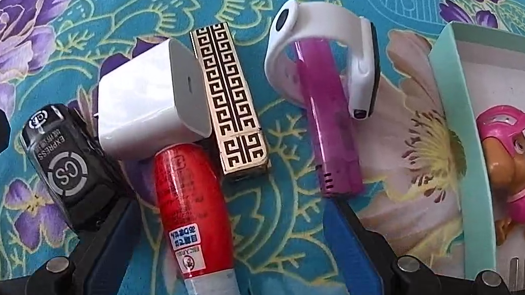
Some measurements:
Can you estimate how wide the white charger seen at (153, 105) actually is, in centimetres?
Around 4.9 cm.
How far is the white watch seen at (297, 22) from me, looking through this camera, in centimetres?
Around 11.0 cm.
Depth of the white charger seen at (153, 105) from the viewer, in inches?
Around 4.6 in.
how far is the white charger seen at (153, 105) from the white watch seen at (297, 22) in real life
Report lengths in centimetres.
Around 6.3 cm.
